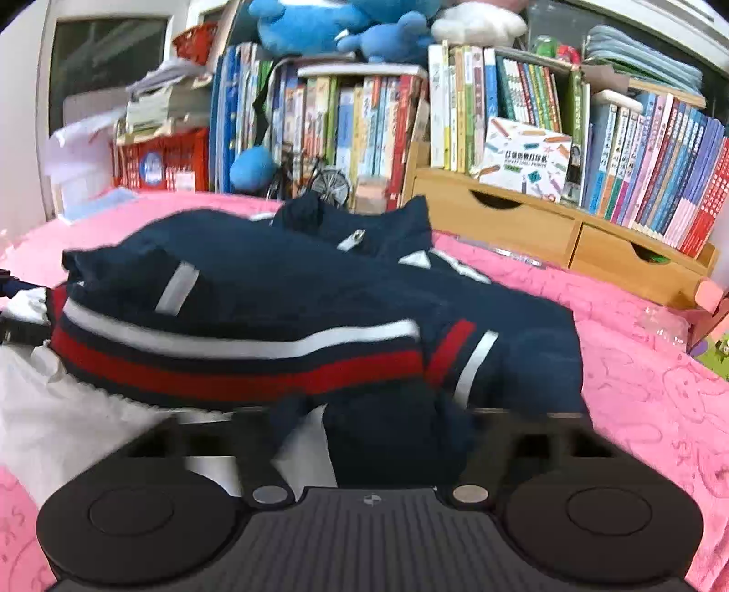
Prompt: From where this photo was taken, how far away is the point at (352, 153)? Use a full sentence.
Response: The depth of the point at (352, 153) is 50.1 cm.

Prompt: How far does the camera sit from the point at (89, 242)? Use a full sentence.
Response: The point at (89, 242) is at a depth of 36.7 cm.

Prompt: is the point at (182, 63) closer than 20 cm to the camera
Answer yes or no.
Response: no

Prompt: What depth would a depth sensor at the camera report for the point at (364, 70)? Use a full sentence.
Response: The depth of the point at (364, 70) is 40.7 cm.

Prompt: Estimate the distance from the camera to the point at (657, 393). Use a full sentence.
Response: The camera sees the point at (657, 393) at a depth of 21.6 cm.

Prompt: Please determine how far apart the point at (282, 109) and the point at (264, 70) are. Use a full sentence.
Response: A straight line from the point at (282, 109) to the point at (264, 70) would be 8.4 cm long.

Prompt: What's the depth to the point at (264, 70)? Use a full sentence.
Response: Seen from the camera, the point at (264, 70) lies at a depth of 44.3 cm.

